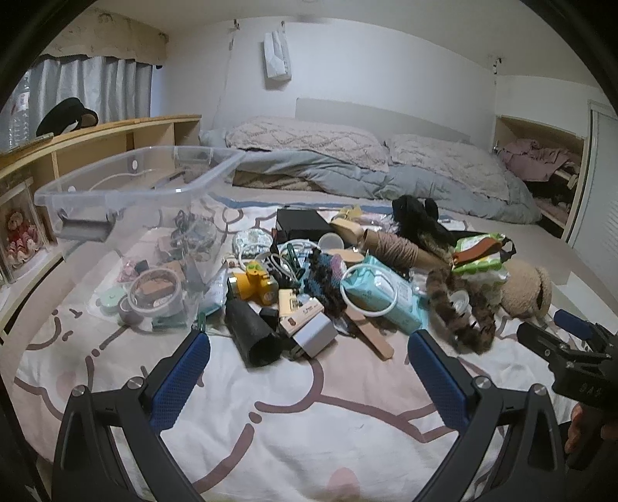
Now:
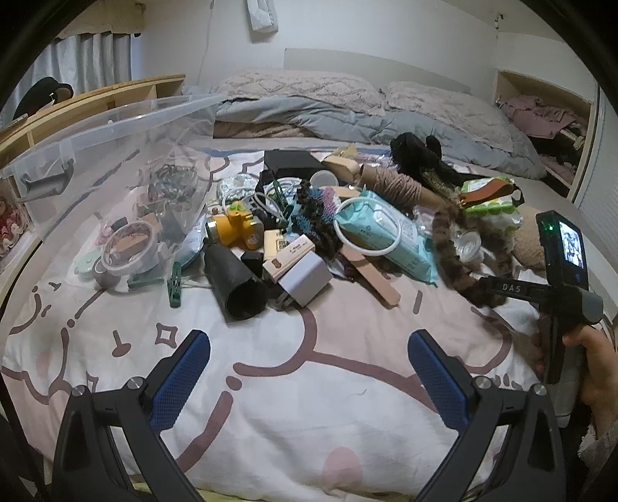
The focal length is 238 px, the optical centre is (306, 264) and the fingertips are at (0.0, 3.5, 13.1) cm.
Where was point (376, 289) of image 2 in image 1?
[374, 344]
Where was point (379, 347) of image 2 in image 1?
[374, 391]
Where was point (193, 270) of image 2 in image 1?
[214, 319]
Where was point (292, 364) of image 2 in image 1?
[303, 404]
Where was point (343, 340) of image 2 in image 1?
[345, 386]
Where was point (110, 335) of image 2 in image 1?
[138, 370]
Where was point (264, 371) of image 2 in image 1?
[280, 409]
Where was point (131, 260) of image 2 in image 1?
[158, 305]
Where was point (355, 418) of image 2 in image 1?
[354, 446]
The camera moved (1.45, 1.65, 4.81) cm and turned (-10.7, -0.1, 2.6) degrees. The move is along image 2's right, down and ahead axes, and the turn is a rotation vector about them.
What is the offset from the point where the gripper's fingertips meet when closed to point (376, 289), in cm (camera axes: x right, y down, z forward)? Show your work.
In image 1: (374, 344)
Lens distortion: small
With the camera's turn undone = (374, 344) rotated by (10.7, 0.1, -2.6) degrees = (374, 294)
Parallax in y = 294 - 289 = 5 px, too small to triangulate
Depth by eye ~ 23.7 cm
Right of the camera ~ 7.2 cm
Down from the camera ~ 2.6 cm
Offset = (right, down, depth) - fingertips = (7.2, 2.6, 23.7) - (0.0, 3.5, 13.1) = (7.2, -0.9, 10.6) cm
Is that point where the fingertips would close? no
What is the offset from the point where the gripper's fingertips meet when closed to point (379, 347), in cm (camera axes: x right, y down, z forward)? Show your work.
In image 1: (374, 391)
Lens distortion: too large to triangulate
Depth by eye ~ 19.6 cm
Right of the camera ~ 6.4 cm
Down from the camera ~ 7.3 cm
Offset = (right, down, depth) - fingertips = (6.4, 7.3, 19.6) - (0.0, 3.5, 13.1) = (6.4, 3.8, 6.5) cm
Is that point where the fingertips would close? no
